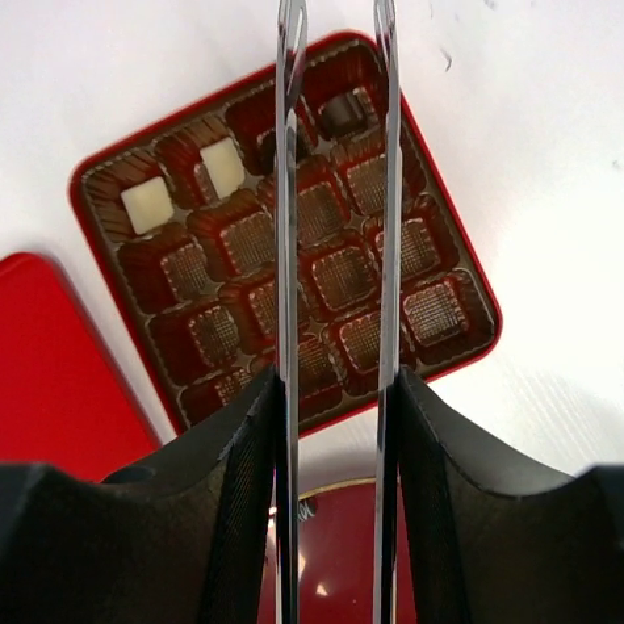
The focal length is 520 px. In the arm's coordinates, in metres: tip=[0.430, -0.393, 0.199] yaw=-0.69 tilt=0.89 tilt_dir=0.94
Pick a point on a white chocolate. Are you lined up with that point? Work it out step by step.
White chocolate: pixel (222, 162)
Where the gripper would land if it went straight down: (358, 350)
Gap right in the image ≈ -0.079 m
Gap up in the image ≈ 0.112 m
Image right, in the arm's axes = (cos(yaw), sin(yaw)) = (cos(-0.69), sin(-0.69)) = (0.771, -0.637)
Image up, in the arm's axes = (-sin(yaw), cos(yaw)) = (0.637, 0.771)
Move = gap right × image right + gap up × image up = -0.079 × (0.771, -0.637) + 0.112 × (0.637, 0.771) = (0.010, 0.137) m
Goal = tip + move = (0.430, -0.393) + (0.010, 0.137) = (0.440, -0.256) m
Distance to move = √(0.010² + 0.137²) = 0.137 m
Lined up (within 0.02 m)? 0.137 ≥ 0.02, so no
